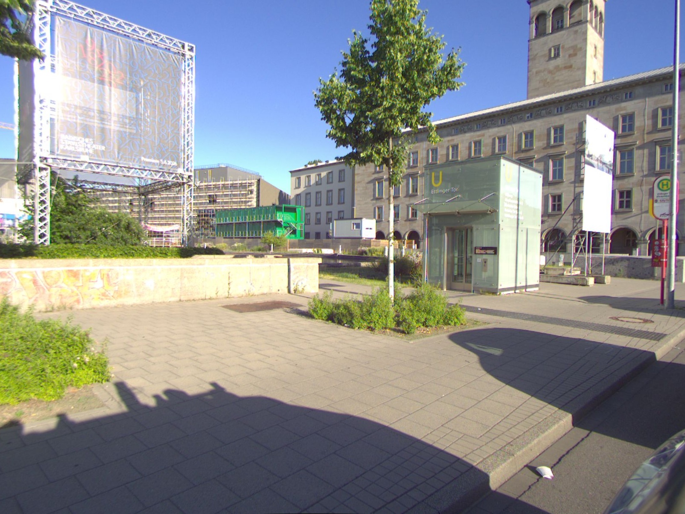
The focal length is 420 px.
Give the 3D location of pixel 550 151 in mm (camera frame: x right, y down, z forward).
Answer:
(26117, -12835, 55356)

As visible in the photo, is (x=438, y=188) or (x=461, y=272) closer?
(x=438, y=188)

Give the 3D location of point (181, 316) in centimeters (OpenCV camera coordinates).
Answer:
(-288, 102, 744)

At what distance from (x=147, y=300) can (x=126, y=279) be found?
0.62 m

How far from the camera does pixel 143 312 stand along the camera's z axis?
7633 millimetres

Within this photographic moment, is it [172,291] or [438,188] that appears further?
[438,188]

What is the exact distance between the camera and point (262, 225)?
257ft

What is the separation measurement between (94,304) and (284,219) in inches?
2620

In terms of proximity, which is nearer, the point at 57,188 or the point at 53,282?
the point at 53,282

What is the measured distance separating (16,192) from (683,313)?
2172 cm

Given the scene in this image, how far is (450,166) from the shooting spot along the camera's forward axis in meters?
14.8

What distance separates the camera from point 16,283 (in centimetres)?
709

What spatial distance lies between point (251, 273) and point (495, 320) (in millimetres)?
5700

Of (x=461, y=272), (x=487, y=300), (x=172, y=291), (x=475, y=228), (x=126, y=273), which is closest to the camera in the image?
(x=126, y=273)

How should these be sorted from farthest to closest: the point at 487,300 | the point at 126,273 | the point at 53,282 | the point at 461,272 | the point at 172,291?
1. the point at 461,272
2. the point at 487,300
3. the point at 172,291
4. the point at 126,273
5. the point at 53,282

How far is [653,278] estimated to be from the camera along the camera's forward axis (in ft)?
79.3

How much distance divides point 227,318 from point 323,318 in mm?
1741

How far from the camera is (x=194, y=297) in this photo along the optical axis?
947 centimetres

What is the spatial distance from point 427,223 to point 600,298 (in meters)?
5.61

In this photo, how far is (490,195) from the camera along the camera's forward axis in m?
13.8

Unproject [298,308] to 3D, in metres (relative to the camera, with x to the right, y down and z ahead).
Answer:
(-0.94, 1.03, 8.92)

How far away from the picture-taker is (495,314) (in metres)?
9.25

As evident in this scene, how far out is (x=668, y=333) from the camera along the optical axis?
25.5ft
